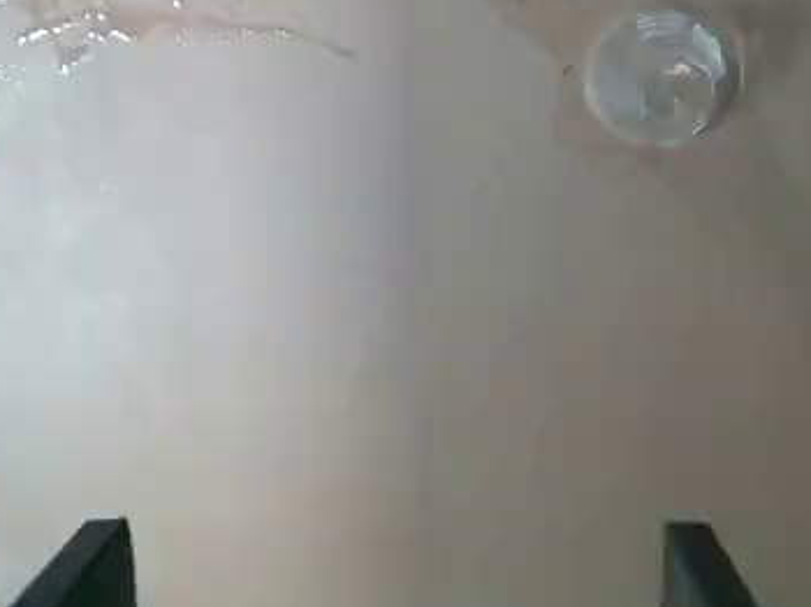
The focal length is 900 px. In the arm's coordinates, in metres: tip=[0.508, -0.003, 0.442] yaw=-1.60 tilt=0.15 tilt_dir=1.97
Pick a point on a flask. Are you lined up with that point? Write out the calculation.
Flask: pixel (666, 77)
Spot straight below the gripper: (537, 181)
Offset right in the image ≈ 0.078 m
Offset up in the image ≈ 0.066 m
Image right, in the arm's axes = (cos(yaw), sin(yaw)) = (cos(-1.60), sin(-1.60)) = (-0.029, -1.000)
Image up, in the arm's axes = (-sin(yaw), cos(yaw)) = (1.000, -0.029)
Move = offset right · image right + offset up · image up = 0.078 · (-0.029, -1.000) + 0.066 · (1.000, -0.029) = (0.064, -0.080) m
Target = tip + move = (0.508, -0.003) + (0.064, -0.080) = (0.572, -0.083) m
Length of the move = √(0.064² + (-0.080)²) = 0.102 m
Lined up (within 0.02 m)? 0.102 ≥ 0.02, so no
